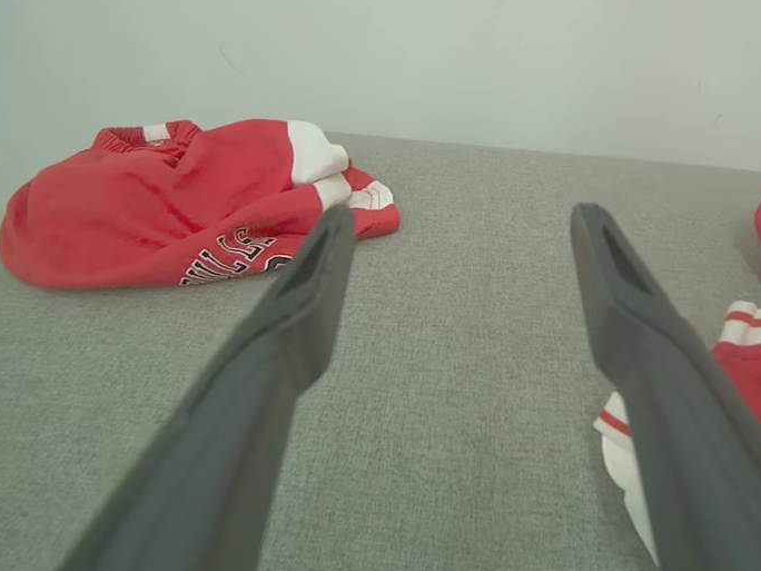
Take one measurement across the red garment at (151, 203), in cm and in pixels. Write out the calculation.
True span ≈ 23.6 cm
Edges: (7, 208), (390, 196)
Apparent span = √((390 − 7)² + (208 − 196)²) = 383 px
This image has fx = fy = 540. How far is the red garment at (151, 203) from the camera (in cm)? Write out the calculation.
Distance from the camera = focal length × true span / apparent span = 540 × 23.6 / 383 = 33.3 cm
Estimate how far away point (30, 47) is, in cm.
63.8
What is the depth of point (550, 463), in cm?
21.7
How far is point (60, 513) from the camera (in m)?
0.191
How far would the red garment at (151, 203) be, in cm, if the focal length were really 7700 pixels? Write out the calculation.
Distance from the camera = focal length × true span / apparent span = 7700 × 23.6 / 383 = 474.5 cm
